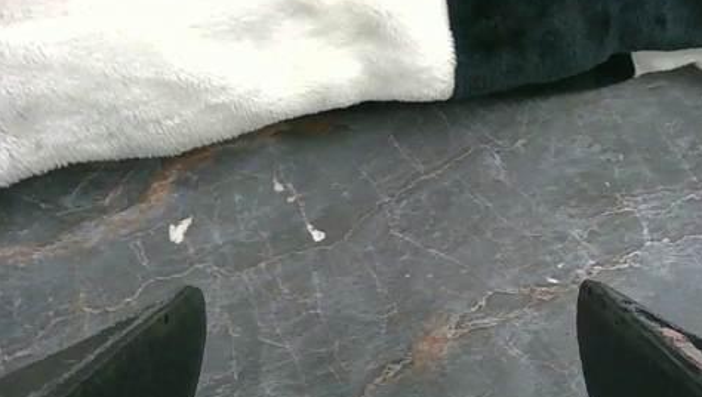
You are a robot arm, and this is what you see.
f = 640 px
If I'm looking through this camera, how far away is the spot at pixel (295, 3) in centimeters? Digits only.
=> 17.6
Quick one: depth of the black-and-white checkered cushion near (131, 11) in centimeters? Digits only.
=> 16.3
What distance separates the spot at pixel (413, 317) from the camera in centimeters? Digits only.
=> 21.3
